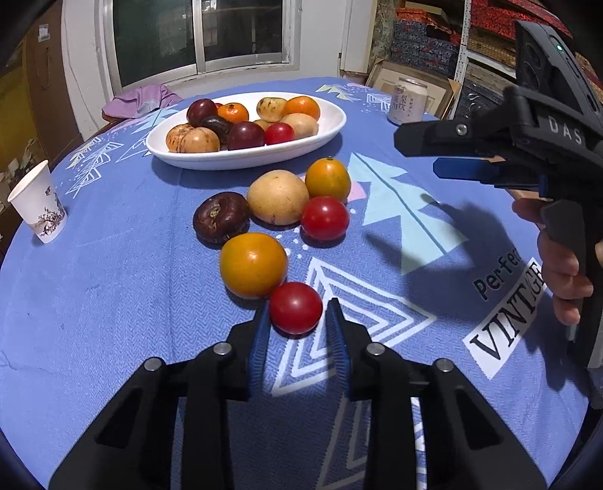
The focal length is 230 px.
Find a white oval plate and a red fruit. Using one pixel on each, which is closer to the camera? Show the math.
White oval plate: pixel (187, 160), depth ≈ 17.7 cm
Red fruit: pixel (296, 307), depth ≈ 10.9 cm
Compare the depths: 10.9 < 17.7
Closer to the camera: red fruit
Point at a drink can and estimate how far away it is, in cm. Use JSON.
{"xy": [409, 97], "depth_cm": 29.2}
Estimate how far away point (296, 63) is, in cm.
110.4
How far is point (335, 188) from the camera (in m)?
0.17
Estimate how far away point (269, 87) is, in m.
0.46
